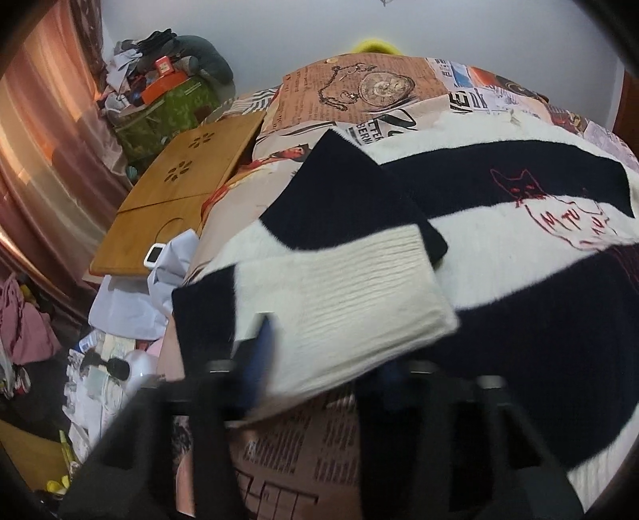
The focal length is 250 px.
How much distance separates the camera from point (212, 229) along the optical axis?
235 millimetres

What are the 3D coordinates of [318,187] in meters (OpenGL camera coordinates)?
(-0.001, 0.055, -0.187)

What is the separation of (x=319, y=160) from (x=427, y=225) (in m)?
0.105

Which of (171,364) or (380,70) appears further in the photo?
(380,70)

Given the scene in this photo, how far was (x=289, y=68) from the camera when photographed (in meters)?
1.132

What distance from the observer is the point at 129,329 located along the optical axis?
1.192 feet

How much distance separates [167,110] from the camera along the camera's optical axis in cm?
92.8

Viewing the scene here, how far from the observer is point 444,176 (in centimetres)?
19.9

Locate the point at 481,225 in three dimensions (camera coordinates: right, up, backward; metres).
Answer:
(0.122, 0.025, -0.156)

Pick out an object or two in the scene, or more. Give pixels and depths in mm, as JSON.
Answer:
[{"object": "wooden lap desk", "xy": [179, 191], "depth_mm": 422}, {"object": "newsprint-patterned bedspread", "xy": [378, 92], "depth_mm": 454}, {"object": "green bag", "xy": [175, 112], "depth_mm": 948}, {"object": "black-and-white striped sweater", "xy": [499, 247], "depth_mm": 136}]

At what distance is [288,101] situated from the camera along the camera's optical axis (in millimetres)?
487

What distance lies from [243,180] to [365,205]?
0.582 feet

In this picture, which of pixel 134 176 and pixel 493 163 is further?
pixel 134 176

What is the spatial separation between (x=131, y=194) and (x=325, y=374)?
65.3 cm

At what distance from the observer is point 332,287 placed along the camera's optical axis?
12.6 centimetres

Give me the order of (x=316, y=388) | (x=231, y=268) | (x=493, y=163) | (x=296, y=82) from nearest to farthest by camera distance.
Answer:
(x=316, y=388) < (x=231, y=268) < (x=493, y=163) < (x=296, y=82)

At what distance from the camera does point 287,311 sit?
4.96 inches

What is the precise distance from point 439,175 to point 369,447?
8.66 inches
